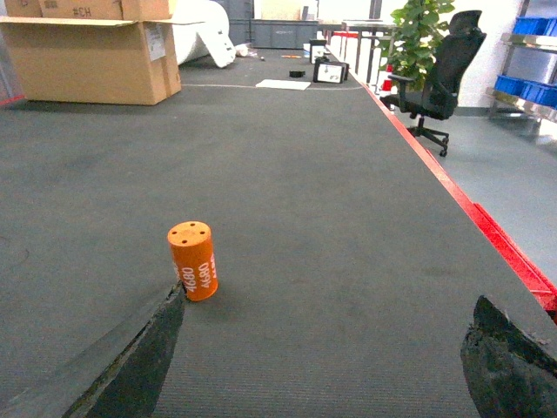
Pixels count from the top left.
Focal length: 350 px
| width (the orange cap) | 0.043 meters |
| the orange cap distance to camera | 0.364 meters |
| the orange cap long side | 0.089 meters |
